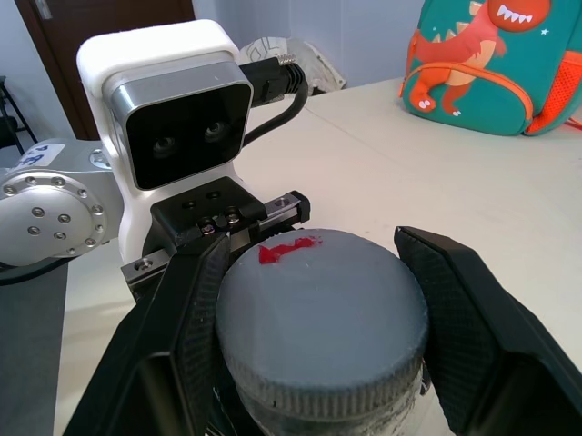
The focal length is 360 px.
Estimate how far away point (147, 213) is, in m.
0.151
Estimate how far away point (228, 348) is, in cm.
7.3
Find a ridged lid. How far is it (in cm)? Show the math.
Position in the image: (317, 309)
Edge pixels: (217, 332), (426, 332)
Apparent size = 426 - 217 = 209 px
Actual size ≈ 4.4 cm
Depth = focal length * actual size / apparent size = 360 * 4.4 / 209 = 7.6 cm
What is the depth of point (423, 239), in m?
0.086
